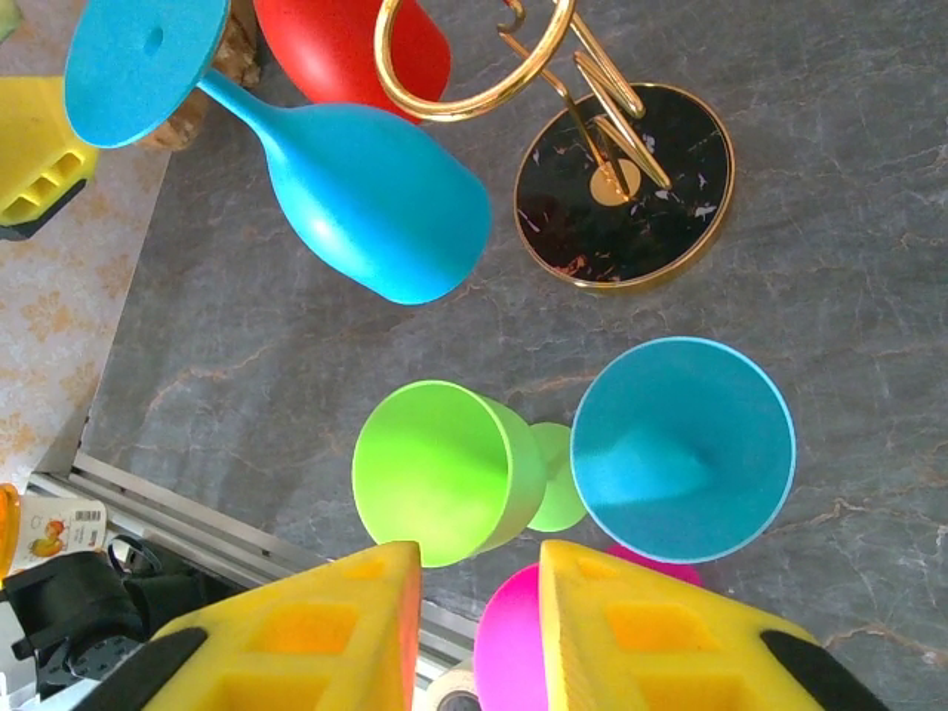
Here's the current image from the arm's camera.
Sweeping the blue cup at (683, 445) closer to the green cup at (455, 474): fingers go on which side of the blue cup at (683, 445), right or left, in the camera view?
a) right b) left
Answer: a
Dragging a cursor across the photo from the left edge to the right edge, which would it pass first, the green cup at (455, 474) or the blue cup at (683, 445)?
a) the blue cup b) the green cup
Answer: b
